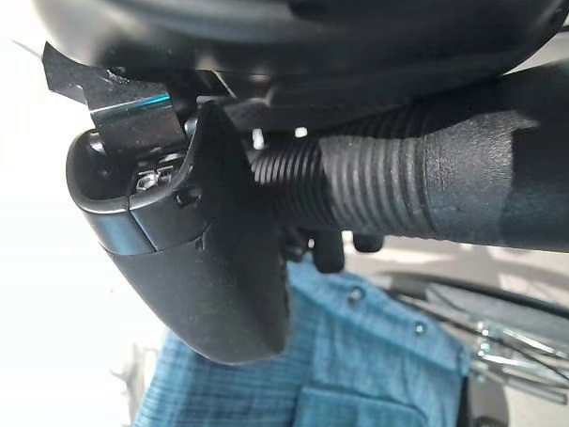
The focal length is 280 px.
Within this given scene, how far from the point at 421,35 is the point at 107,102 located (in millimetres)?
55

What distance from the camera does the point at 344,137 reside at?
0.070 metres

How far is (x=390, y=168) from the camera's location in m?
0.063

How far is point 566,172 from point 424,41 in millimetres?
32

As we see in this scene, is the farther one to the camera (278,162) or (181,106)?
(278,162)

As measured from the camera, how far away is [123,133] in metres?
0.056

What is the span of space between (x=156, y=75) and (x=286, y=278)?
0.206ft

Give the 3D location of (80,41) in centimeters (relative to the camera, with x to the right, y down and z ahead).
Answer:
(-3.3, -2.8, 4.6)

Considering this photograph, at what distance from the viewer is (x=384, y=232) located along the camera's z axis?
0.072m

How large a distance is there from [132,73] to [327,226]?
0.187ft

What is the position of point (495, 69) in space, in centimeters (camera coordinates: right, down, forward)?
(3.9, -2.6, 5.2)

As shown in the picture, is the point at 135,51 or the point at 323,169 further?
the point at 323,169

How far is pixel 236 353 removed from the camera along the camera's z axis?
78 mm

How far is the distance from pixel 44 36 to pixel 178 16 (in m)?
0.027

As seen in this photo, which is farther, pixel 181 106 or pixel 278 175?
pixel 278 175

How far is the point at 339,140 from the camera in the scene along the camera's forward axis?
0.232ft

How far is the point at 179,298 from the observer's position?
6.5 cm

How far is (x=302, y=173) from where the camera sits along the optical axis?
75 mm

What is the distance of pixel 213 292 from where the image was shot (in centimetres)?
6.5

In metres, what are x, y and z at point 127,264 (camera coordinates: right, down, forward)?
(-0.034, 0.011, 0.060)

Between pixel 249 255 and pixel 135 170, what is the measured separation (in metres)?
0.031
